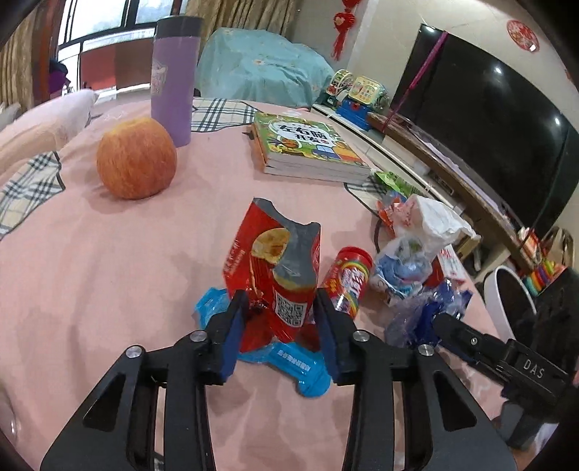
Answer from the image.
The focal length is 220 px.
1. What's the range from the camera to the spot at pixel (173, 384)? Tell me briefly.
Estimated at 5.2cm.
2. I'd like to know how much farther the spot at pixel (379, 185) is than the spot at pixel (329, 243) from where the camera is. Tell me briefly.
10.6cm.
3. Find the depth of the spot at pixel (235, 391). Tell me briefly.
Around 11.4cm.
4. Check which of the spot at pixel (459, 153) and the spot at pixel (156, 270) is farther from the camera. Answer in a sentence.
The spot at pixel (459, 153) is the farther one.
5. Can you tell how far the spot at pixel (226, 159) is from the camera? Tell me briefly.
Approximately 27.9cm.
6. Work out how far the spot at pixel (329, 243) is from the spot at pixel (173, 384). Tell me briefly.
Around 19.1cm, point to point.
